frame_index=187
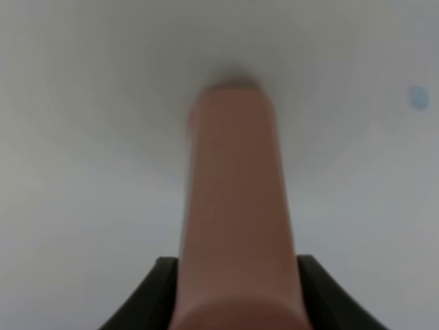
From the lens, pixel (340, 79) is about 6.0 inches away.
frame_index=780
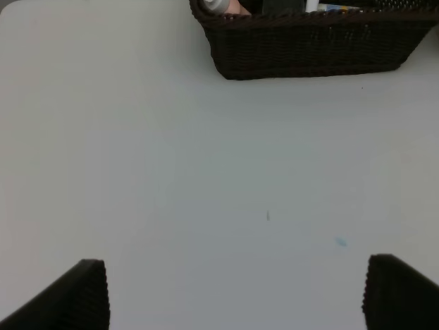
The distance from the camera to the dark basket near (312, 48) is 18.3 inches.
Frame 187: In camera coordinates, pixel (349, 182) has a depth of 7.2 inches.
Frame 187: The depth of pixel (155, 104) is 6.0 inches.
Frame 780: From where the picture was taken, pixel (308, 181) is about 17.7 inches away.
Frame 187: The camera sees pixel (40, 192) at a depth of 6.8 inches.
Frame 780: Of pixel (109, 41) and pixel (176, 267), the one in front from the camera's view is pixel (176, 267).
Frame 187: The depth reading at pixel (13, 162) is 6.4 inches.
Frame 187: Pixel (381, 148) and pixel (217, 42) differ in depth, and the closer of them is pixel (217, 42).
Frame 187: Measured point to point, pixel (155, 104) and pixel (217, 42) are 1.2 inches apart.
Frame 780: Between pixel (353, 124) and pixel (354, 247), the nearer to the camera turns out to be pixel (354, 247).
